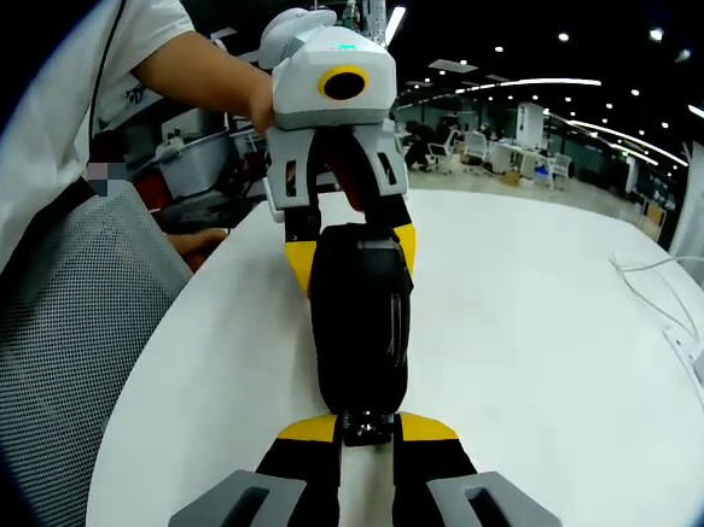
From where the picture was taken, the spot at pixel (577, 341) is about 14 centimeters away.
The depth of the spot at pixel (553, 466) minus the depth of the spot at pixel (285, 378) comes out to -8 centimeters.
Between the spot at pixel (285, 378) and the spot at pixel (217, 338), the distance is 8 centimeters.
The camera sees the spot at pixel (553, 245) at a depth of 28 centimeters.
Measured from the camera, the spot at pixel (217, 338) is 18 centimeters away.
